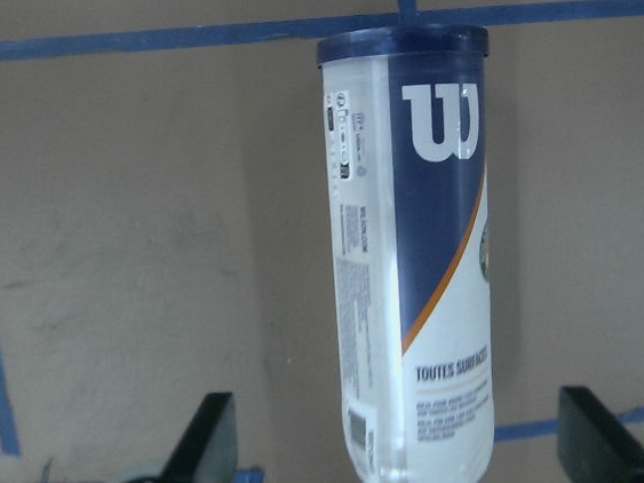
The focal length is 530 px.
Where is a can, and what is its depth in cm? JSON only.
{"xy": [403, 87], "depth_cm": 20.6}
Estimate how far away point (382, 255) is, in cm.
22.1
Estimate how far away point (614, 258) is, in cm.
30.6
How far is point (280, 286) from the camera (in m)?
0.291
